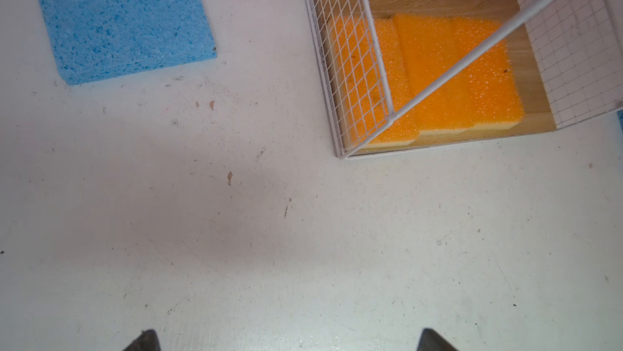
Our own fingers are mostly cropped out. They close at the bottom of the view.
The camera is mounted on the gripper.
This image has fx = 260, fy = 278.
Relative to where the gripper currently aims, the thin speckled blue sponge near column 127, row 23 lies 13 cm to the left and 11 cm up.
The forward offset of the thin speckled blue sponge near column 127, row 23 from the gripper's fingertips along the gripper's pointing direction is 19 cm.
